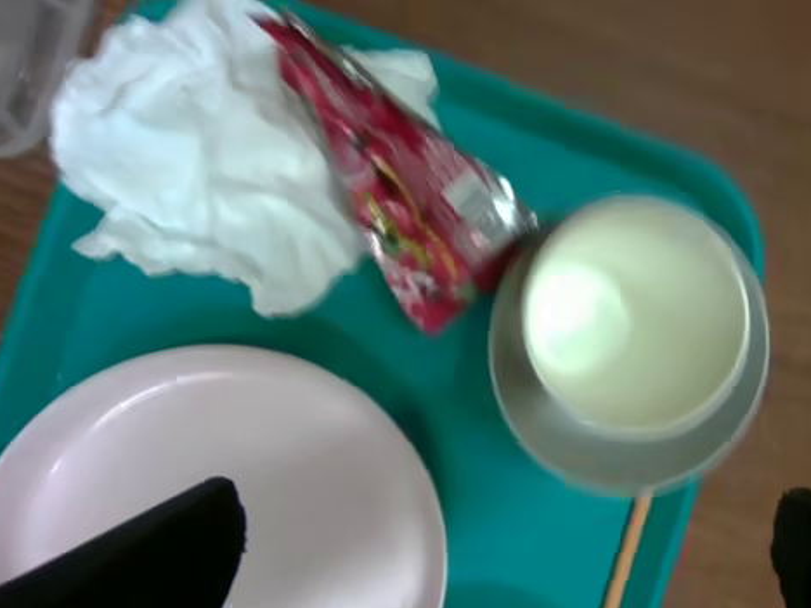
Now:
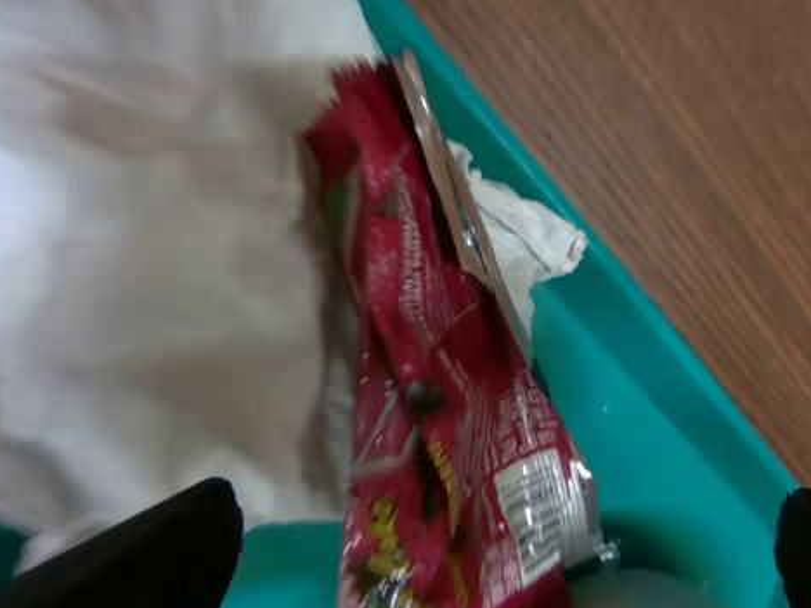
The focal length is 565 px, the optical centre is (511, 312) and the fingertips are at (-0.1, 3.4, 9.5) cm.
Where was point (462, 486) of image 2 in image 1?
[416, 191]
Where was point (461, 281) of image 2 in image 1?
[364, 93]
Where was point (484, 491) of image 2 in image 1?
[437, 198]
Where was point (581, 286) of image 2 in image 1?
[462, 91]
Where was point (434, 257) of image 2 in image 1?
[341, 85]
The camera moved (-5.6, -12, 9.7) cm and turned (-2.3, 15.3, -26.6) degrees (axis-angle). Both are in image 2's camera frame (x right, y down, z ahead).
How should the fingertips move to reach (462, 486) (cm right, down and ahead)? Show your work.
Match in image 1: (416, 191)
Lens distortion: small
Without the rotation = (416, 191) rotated by (2.3, -15.3, 26.6) degrees = (331, 90)
Shift in y = 90 - 486 = -396 px
Pixels from centre = 90 - 312 = -222 px
Depth = (focal length * move down - pixels from centre * move ahead) / shift = (565 * (-12) - (-222) * 9.7) / (-396) = (-6780 - (-2153.4)) / (-396) = -4626.6 / (-396) = 11.7 cm
Right of the camera = (x - centre x) * depth / focal length = (462 - 511) * 11.7 / 565 = -1.0 cm
Down from the camera = (y - centre y) * depth / focal length = (486 - 312) * 11.7 / 565 = 3.6 cm
Offset = (right, down, depth) - fingertips = (-1.0, 3.6, 11.7) - (-0.1, 3.4, 9.5) = (-0.9, 0.2, 2.2) cm
Is that point where the fingertips would close? no
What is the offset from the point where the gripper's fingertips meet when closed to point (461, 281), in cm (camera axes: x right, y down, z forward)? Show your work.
Match in image 1: (364, 93)
Lens distortion: small
Without the rotation = (364, 93) rotated by (2.3, -15.3, 26.6) degrees = (326, -37)
Shift in y = -37 - 281 = -318 px
Pixels from centre = -37 - 312 = -349 px
Depth = (focal length * move down - pixels from centre * move ahead) / shift = (565 * (-12) - (-349) * 9.7) / (-318) = (-6780 - (-3385.3)) / (-318) = -3394.7 / (-318) = 10.7 cm
Right of the camera = (x - centre x) * depth / focal length = (461 - 511) * 10.7 / 565 = -0.9 cm
Down from the camera = (y - centre y) * depth / focal length = (281 - 312) * 10.7 / 565 = -0.6 cm
Offset = (right, down, depth) - fingertips = (-0.9, -0.6, 10.7) - (-0.1, 3.4, 9.5) = (-0.8, -4.0, 1.2) cm
Is that point where the fingertips would close? no
